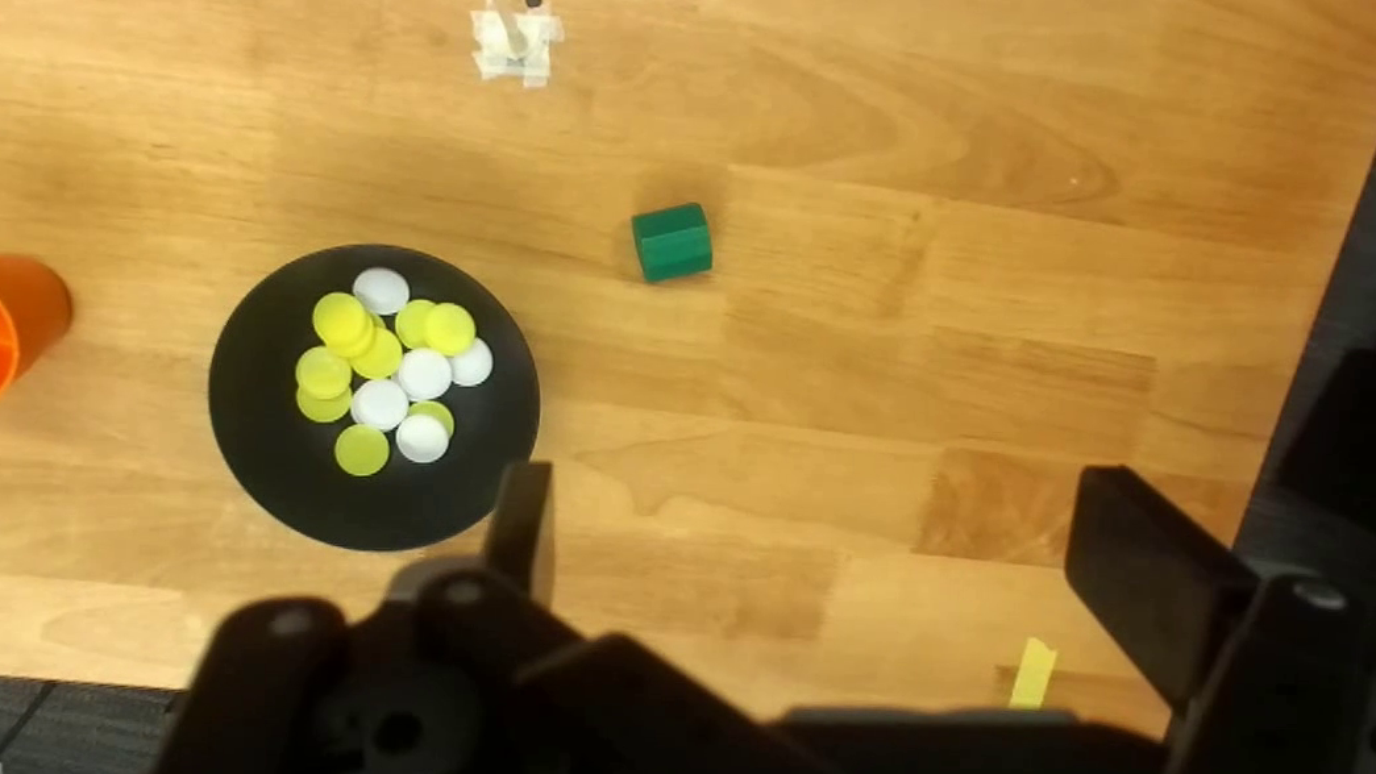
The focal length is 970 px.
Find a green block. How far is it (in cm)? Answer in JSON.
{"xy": [672, 232], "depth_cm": 52.3}
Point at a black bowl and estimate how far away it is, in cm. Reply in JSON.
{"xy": [403, 508], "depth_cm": 54.9}
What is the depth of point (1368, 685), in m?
0.093
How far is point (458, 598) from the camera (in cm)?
11.3
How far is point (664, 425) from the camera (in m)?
0.594
